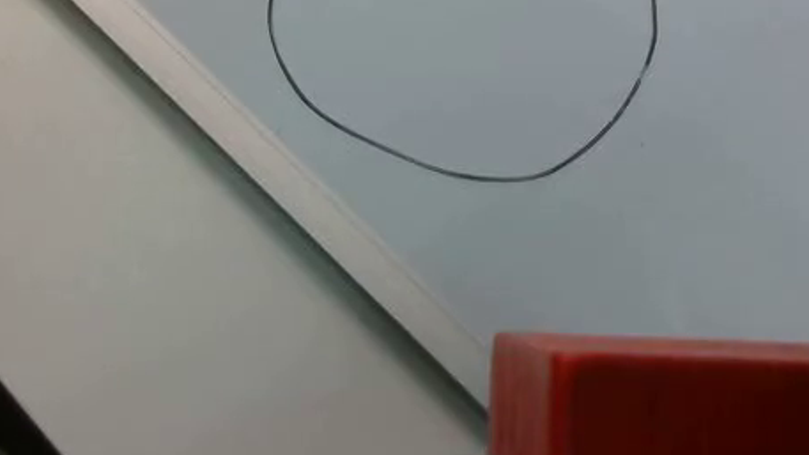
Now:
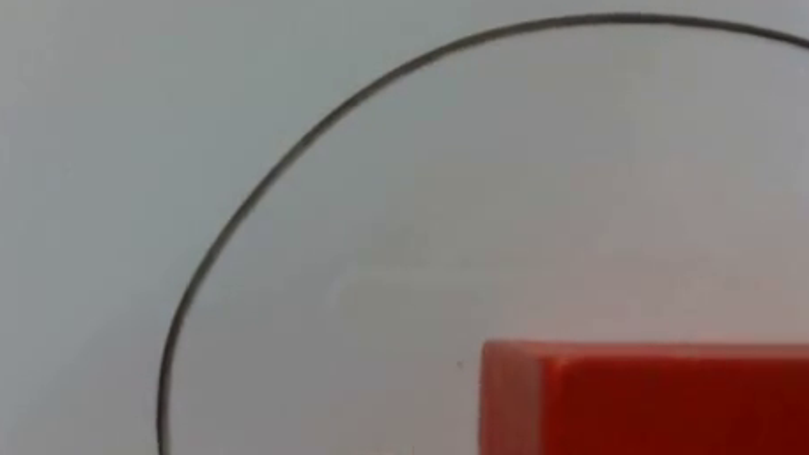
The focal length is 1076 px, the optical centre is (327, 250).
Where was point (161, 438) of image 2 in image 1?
[267, 36]
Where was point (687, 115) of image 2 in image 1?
out of view
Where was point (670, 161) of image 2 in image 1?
out of view
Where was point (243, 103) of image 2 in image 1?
out of view
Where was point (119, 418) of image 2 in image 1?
[251, 30]
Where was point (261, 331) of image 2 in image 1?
[306, 0]
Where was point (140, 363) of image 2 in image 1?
[260, 11]
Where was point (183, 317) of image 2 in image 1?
out of view
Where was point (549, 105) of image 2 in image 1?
out of view
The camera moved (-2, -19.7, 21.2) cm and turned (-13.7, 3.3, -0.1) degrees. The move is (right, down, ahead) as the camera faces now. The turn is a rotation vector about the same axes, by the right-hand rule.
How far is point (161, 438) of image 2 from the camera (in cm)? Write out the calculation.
In image 1: (267, 36)
Lens distortion: small
With the camera's turn undone = (267, 36) rotated by (13.7, -3.3, 0.1) degrees = (197, -253)
Disparity in y = -253 - 438 = -691 px
Pixels from centre = -253 - 250 = -503 px
Depth = (focal length × move down - pixels from centre × move ahead) / disparity = (1076 × (-19.7) - (-503) × 21.2) / (-691) = (-21197.2 - (-10663.6)) / (-691) = -10533.6 / (-691) = 15.2 cm
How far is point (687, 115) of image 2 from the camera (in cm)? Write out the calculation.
In image 1: out of view, so can't triangulate
Depth ≈ 15.7 cm
